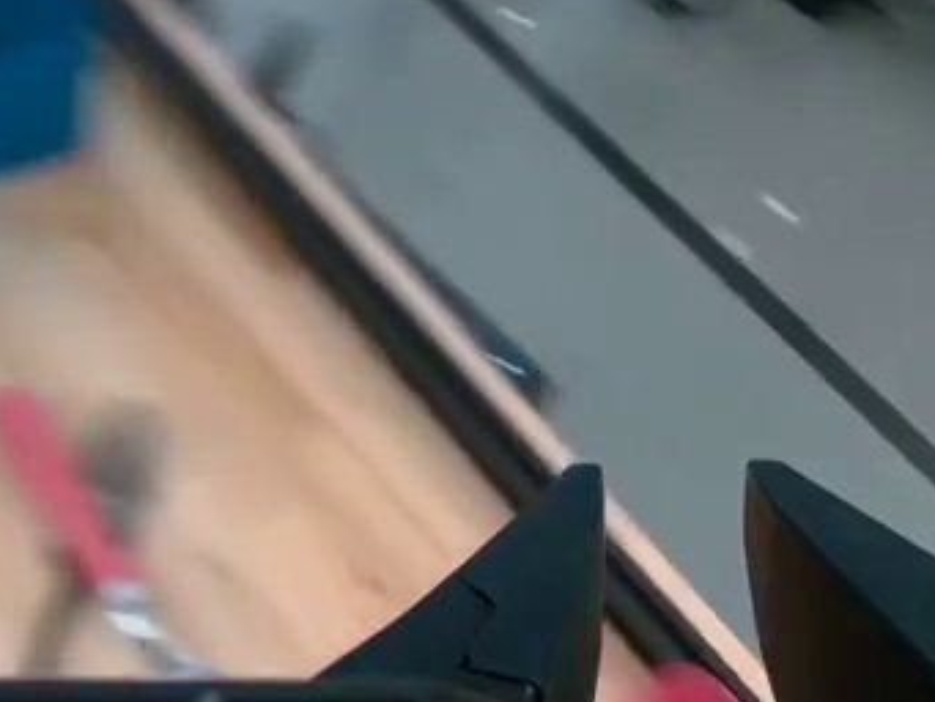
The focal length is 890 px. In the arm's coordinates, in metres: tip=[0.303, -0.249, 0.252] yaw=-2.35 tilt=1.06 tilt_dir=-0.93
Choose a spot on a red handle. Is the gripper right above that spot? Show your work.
Red handle: pixel (12, 415)
Going straight down, the gripper lands: below the image
Error right in the image ~ -0.177 m
Error up in the image ~ 0.134 m
Image right, in the arm's axes = (cos(yaw), sin(yaw)) = (cos(-2.35), sin(-2.35)) = (-0.703, -0.711)
Image up, in the arm's axes = (-sin(yaw), cos(yaw)) = (0.711, -0.703)
Move = error right * image right + error up * image up = -0.177 * (-0.703, -0.711) + 0.134 * (0.711, -0.703) = (0.220, 0.032) m
Target = tip + move = (0.303, -0.249) + (0.220, 0.032) = (0.523, -0.217) m
Length of the move = sqrt(0.220**2 + 0.032**2) = 0.222 m
Lined up (within 0.02 m)? 0.222 >= 0.02, so no
